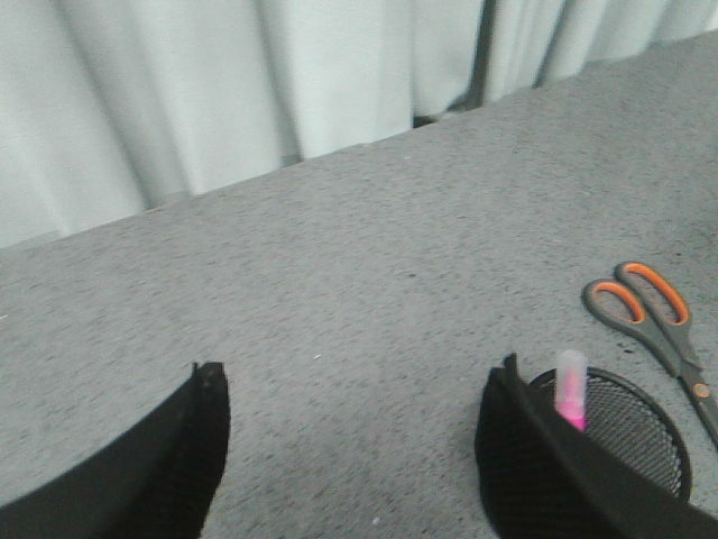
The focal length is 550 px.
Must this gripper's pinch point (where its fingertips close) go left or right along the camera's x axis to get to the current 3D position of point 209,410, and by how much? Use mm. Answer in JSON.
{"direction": "left", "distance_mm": 25}

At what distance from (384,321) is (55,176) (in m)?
0.269

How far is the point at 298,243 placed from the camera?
1.576ft

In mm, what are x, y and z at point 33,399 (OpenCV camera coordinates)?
(-220, 102, 376)

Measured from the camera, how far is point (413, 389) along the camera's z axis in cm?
40.1

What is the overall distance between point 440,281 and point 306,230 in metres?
0.125

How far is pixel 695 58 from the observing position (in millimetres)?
720

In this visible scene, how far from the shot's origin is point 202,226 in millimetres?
484

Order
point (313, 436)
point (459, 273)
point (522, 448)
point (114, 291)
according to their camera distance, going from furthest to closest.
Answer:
point (459, 273)
point (114, 291)
point (313, 436)
point (522, 448)

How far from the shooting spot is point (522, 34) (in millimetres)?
599

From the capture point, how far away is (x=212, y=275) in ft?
1.480

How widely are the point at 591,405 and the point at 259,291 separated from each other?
0.255 meters

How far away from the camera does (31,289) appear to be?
43.0cm

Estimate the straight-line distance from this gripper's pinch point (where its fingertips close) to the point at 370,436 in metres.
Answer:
0.277

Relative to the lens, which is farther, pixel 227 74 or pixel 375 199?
pixel 375 199

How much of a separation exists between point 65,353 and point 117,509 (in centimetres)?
38.4

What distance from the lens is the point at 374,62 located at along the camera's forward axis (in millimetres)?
494

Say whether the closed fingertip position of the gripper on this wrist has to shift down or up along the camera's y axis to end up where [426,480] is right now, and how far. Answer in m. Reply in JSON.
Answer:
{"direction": "down", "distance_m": 0.118}

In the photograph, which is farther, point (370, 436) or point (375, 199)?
point (375, 199)

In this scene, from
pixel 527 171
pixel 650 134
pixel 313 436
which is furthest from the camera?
pixel 650 134

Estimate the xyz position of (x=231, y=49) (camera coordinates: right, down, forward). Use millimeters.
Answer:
(-99, -151, 428)

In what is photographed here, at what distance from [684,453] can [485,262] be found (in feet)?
0.733

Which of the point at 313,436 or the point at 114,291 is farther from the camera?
the point at 114,291

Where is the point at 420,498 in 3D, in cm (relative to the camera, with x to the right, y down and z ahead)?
(3.8, 15.9, 35.3)

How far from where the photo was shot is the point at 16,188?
419 mm

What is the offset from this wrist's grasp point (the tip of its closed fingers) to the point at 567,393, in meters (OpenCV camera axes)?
(0.112, 0.045, 0.182)

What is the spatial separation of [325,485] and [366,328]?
0.120 metres
